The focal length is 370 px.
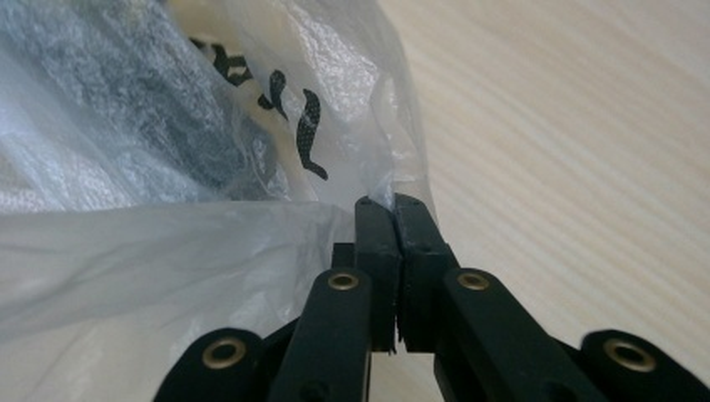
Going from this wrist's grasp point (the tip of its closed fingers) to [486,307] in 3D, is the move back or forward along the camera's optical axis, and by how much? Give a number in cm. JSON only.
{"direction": "back", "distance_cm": 4.6}

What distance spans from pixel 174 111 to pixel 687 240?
0.943 ft

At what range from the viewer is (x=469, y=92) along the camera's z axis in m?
0.216

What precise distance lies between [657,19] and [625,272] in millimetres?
190

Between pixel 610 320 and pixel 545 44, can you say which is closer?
pixel 610 320

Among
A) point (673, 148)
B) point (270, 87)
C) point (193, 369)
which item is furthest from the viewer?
point (673, 148)

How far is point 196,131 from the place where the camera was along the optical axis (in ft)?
0.617

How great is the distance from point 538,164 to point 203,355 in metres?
0.201

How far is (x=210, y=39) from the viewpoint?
0.199m

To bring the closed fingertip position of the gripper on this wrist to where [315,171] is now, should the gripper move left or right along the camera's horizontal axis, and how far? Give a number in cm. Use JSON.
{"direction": "left", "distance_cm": 2.7}

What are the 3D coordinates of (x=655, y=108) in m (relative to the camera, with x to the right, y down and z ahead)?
(0.191, -0.059, 0.230)

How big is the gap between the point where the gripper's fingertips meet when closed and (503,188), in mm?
113

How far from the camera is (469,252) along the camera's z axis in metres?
0.184

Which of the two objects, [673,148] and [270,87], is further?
[673,148]

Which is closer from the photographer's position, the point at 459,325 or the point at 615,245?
the point at 459,325

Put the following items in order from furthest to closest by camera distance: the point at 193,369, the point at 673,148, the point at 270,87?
the point at 673,148 > the point at 270,87 > the point at 193,369

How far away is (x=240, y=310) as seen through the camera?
173 mm

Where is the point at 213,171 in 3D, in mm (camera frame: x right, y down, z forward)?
(-73, -15, 189)

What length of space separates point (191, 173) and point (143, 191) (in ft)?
0.089

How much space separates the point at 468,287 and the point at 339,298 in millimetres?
26

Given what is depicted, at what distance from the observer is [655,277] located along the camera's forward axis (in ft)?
0.631

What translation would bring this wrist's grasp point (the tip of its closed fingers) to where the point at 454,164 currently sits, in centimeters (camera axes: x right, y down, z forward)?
(4.6, -2.6, 8.7)

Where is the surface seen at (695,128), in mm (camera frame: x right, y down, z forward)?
(215, -46, 228)

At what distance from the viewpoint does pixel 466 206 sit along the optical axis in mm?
192

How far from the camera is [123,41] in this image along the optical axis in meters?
0.187

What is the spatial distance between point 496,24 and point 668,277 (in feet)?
0.586

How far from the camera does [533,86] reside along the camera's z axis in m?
0.224
